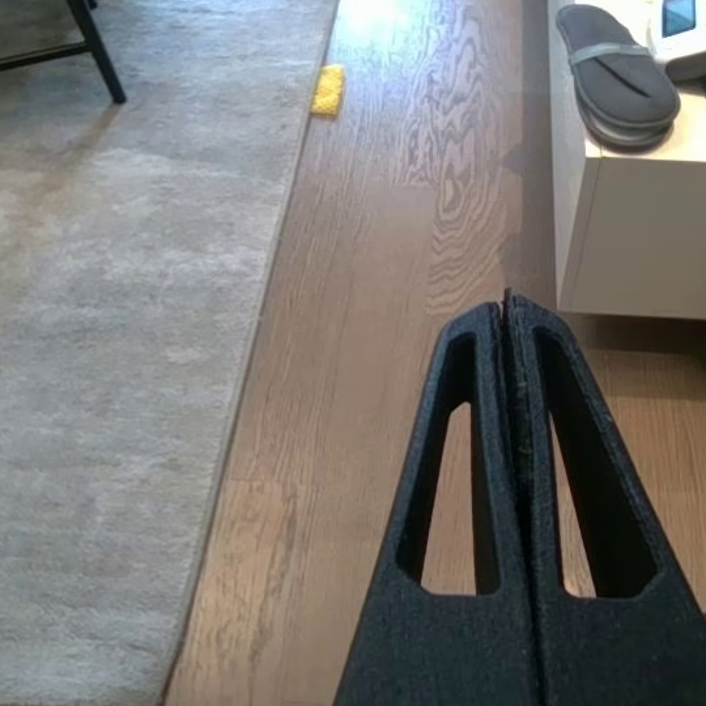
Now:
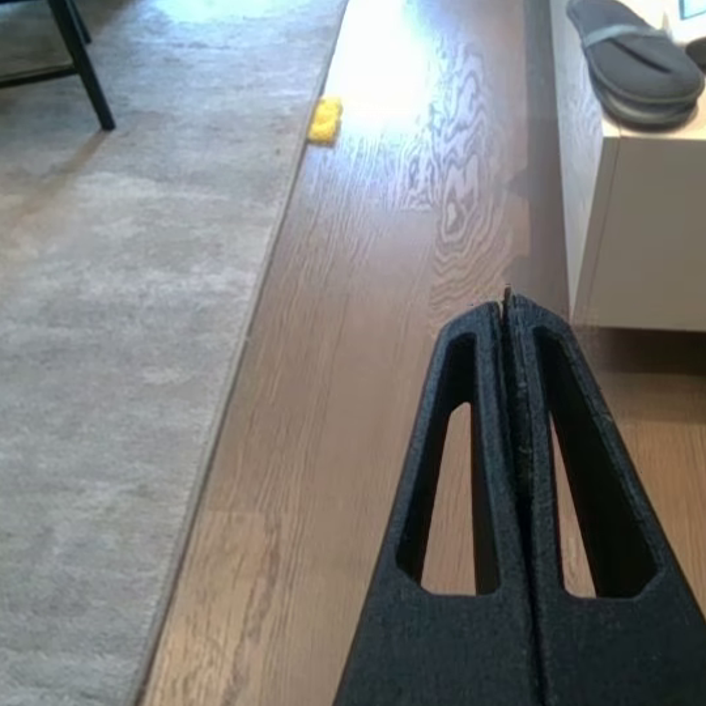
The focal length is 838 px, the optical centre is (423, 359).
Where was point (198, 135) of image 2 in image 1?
[206, 108]
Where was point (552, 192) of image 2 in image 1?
[544, 169]
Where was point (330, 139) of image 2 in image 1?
[333, 112]
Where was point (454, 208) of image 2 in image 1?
[451, 185]
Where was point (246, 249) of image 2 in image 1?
[256, 227]
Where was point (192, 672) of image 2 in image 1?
[224, 626]
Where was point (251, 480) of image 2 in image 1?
[269, 453]
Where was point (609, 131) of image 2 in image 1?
[592, 151]
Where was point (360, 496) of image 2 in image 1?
[366, 468]
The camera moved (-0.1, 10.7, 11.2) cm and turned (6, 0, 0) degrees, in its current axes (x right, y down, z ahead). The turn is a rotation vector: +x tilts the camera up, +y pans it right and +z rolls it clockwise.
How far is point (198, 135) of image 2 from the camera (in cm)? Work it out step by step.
In image 1: (206, 108)
Lens distortion: small
With the camera's turn undone = (206, 108) rotated by (-6, 0, 0) degrees = (211, 201)
Parallax in y = 201 - 135 = 66 px
Pixels from centre = 201 - 359 = -158 px
Depth = (focal length × move down - pixels from centre × move ahead) / parallax = (838 × 10.7 - (-158) × 11.2) / 66 = (8966.6 - (-1769.6)) / 66 = 10736.2 / 66 = 162.7 cm
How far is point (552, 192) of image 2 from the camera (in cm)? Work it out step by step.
In image 1: (544, 169)
Lens distortion: small
With the camera's turn undone = (544, 169) rotated by (-6, 0, 0) degrees = (542, 259)
Parallax in y = 259 - 192 = 67 px
Pixels from centre = 259 - 359 = -100 px
Depth = (focal length × move down - pixels from centre × move ahead) / parallax = (838 × 10.7 - (-100) × 11.2) / 67 = (8966.6 - (-1120)) / 67 = 10086.6 / 67 = 150.5 cm
